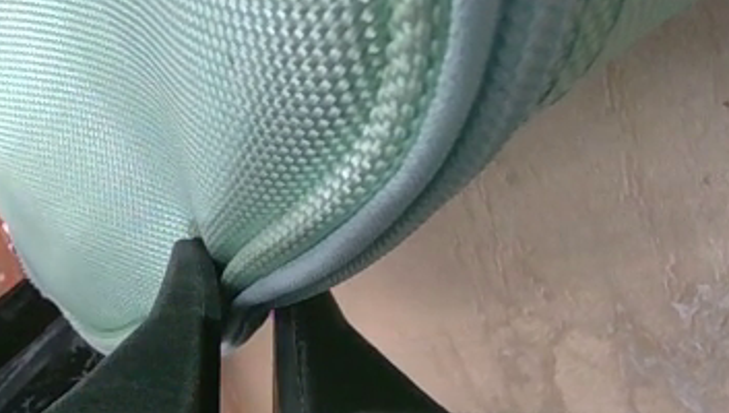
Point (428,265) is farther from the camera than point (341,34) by 18.3 cm.
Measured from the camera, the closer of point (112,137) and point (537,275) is point (112,137).
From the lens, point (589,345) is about 23.1 cm away.
